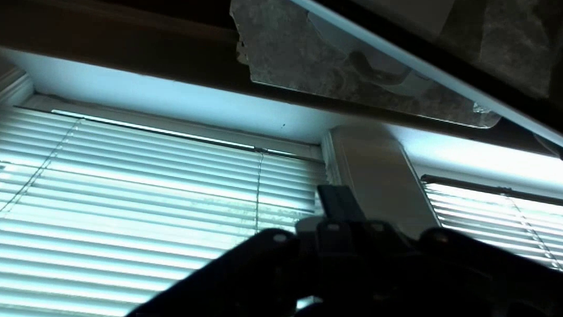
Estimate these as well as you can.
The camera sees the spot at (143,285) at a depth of 437 mm.
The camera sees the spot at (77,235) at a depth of 469 mm.
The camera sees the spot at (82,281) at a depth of 422 mm.
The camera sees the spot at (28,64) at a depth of 709 mm.
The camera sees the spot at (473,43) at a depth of 657 mm.
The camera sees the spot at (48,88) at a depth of 739 mm.
